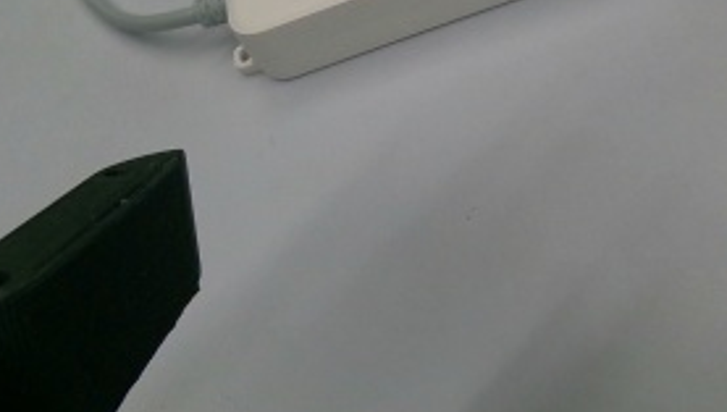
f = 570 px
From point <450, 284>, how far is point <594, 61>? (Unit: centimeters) 9.0 cm
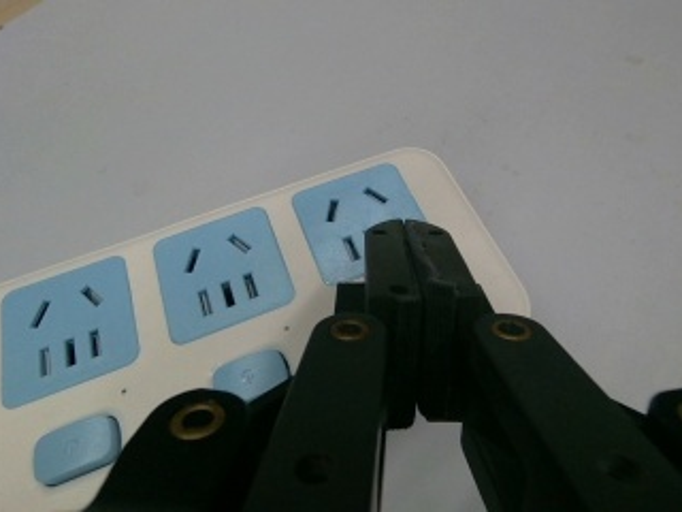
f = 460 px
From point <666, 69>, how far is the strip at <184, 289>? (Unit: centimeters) 21.3 cm
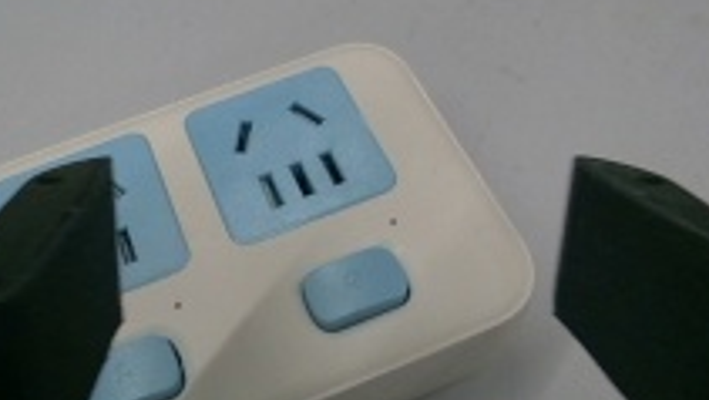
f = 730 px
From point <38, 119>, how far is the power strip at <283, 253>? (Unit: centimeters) 8.8 cm
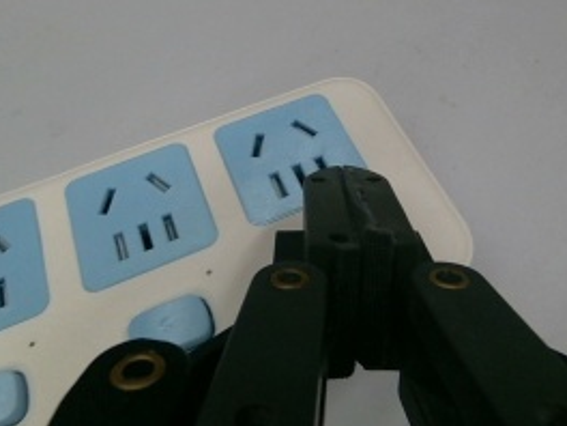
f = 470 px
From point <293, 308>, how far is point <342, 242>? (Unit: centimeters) 1.9 cm
